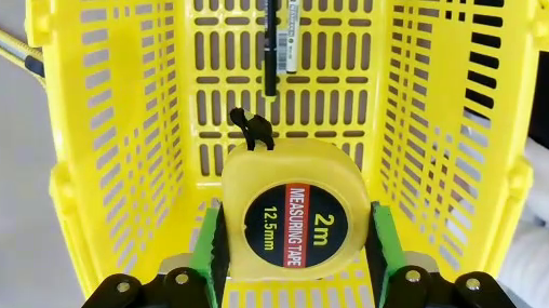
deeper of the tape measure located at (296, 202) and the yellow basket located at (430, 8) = The yellow basket
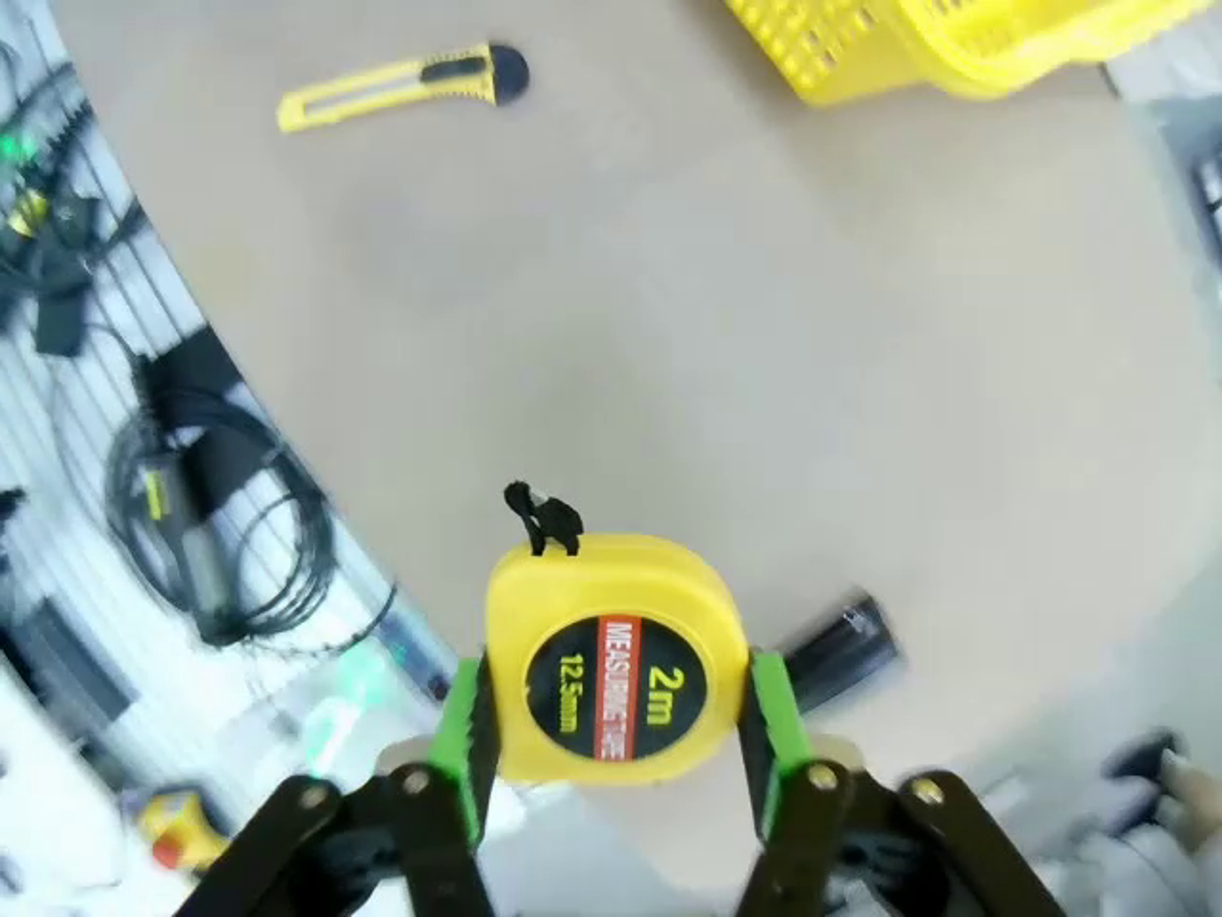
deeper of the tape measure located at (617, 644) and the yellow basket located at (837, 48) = The yellow basket
